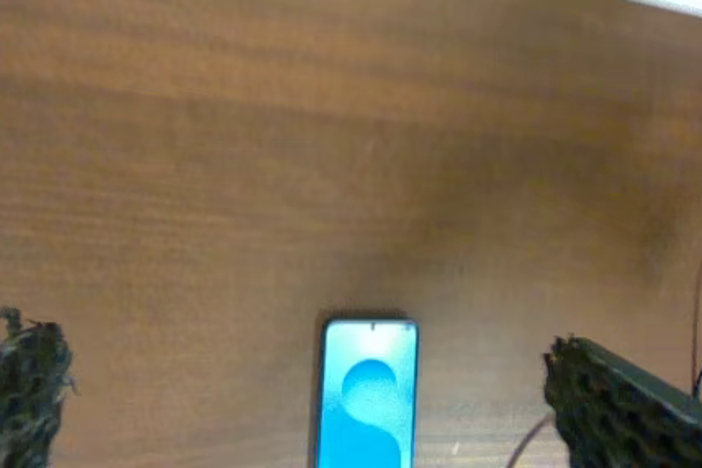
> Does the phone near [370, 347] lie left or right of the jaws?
right
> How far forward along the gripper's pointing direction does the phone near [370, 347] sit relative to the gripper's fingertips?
22.5 centimeters
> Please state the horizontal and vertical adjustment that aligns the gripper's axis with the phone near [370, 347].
right by 3.9 centimeters, down by 21.6 centimeters
